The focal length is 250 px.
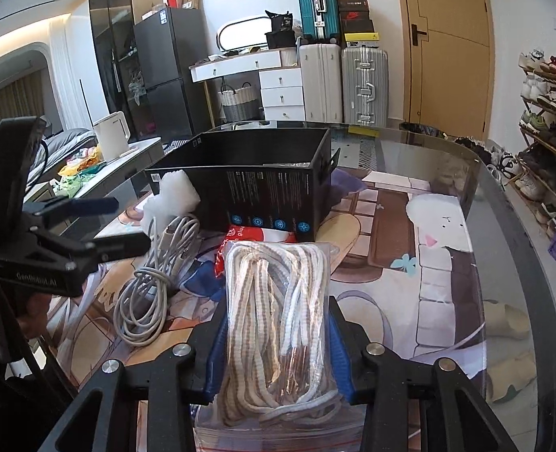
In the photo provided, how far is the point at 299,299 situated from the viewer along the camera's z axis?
10.7 centimetres

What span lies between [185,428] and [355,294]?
0.155m

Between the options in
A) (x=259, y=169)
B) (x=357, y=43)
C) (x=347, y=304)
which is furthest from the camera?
(x=357, y=43)

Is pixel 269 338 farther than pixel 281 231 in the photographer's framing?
No

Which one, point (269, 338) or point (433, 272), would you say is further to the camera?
point (433, 272)

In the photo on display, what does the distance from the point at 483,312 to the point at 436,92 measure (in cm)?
242.8

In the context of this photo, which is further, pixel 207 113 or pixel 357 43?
pixel 207 113

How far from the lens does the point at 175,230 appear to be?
0.195m

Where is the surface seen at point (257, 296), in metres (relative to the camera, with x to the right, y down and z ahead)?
(-0.010, 0.032, 0.110)

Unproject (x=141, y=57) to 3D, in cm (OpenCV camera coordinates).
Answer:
(-136.0, -172.9, 177.3)

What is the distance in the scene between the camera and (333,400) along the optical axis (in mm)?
83

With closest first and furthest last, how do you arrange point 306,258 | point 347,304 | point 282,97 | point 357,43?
point 306,258
point 347,304
point 357,43
point 282,97

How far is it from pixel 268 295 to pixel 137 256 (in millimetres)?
109

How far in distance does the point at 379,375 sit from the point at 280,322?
0.170 ft

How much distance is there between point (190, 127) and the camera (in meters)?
2.166

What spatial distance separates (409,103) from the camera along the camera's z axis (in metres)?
1.877

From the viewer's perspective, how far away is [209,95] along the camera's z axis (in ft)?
6.972

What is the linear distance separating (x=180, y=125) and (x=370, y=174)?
234.0cm

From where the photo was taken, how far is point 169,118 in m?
2.155

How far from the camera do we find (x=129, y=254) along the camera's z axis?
15.0cm

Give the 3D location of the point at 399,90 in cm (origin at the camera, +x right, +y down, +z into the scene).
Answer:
(111.0, -127.0, 184.1)

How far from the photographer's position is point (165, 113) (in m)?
2.130

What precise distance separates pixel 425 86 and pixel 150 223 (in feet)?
8.110
